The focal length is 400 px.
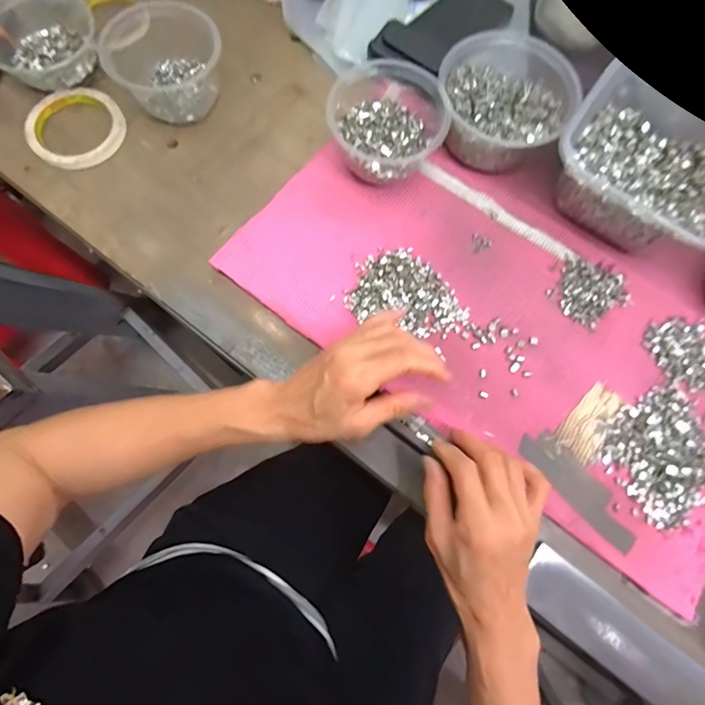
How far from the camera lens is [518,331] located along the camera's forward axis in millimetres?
387

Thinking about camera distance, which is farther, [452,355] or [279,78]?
[279,78]

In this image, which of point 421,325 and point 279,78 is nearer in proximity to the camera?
point 421,325

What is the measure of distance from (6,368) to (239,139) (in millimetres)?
365

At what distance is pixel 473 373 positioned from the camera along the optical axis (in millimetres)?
378

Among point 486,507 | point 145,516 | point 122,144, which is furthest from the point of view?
point 145,516

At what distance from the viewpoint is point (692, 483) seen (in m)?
0.352

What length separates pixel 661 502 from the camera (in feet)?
1.147

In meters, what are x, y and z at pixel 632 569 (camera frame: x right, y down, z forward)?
(0.238, 0.185, 0.341)

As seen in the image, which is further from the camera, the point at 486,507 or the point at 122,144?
the point at 122,144

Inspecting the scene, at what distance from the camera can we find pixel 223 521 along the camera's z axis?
1.801 ft

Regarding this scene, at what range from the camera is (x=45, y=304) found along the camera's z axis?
2.502 ft

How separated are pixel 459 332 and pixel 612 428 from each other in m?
0.163

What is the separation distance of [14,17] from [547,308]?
0.653 meters

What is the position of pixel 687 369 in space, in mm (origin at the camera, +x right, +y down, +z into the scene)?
(320, 16, 382)

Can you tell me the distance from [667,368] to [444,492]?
264 millimetres

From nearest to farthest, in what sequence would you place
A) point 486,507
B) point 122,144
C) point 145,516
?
point 486,507 → point 122,144 → point 145,516

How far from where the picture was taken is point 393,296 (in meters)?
0.383

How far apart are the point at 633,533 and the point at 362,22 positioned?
61.0cm

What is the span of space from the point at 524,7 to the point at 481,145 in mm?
244

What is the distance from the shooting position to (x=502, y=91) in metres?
0.422

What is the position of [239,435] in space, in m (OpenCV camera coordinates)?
(-0.090, 0.066, 0.318)

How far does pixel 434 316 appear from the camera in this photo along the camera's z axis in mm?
388
